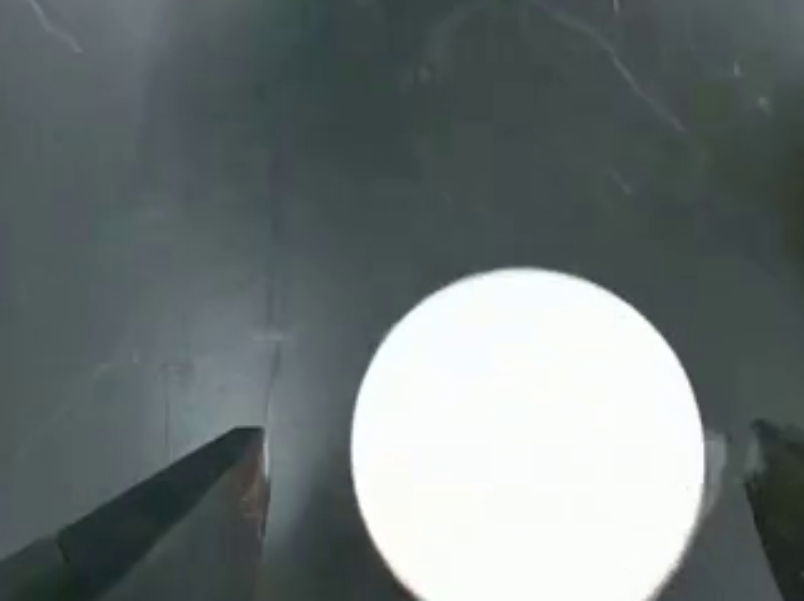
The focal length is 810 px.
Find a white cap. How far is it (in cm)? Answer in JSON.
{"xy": [529, 429], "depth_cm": 10.1}
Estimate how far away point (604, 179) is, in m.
0.18
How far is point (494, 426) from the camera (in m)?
0.10
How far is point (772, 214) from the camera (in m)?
0.18
